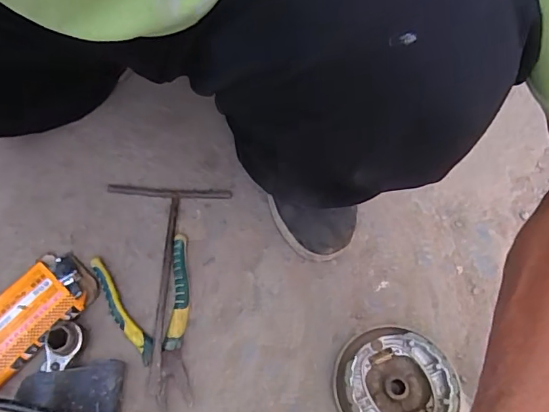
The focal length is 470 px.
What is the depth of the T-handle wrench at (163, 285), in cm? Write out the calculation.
Edge pixels: (159, 187), (149, 385)
Physical size parallel to the image plane ≈ 22.6 cm
Size in pixels = sqrt((159 - 149)^2 + (385 - 187)^2) = 198 px
Distance from the camera = focal length * physical size / size in pixels = 470 * 22.6 / 198 = 53.6 cm
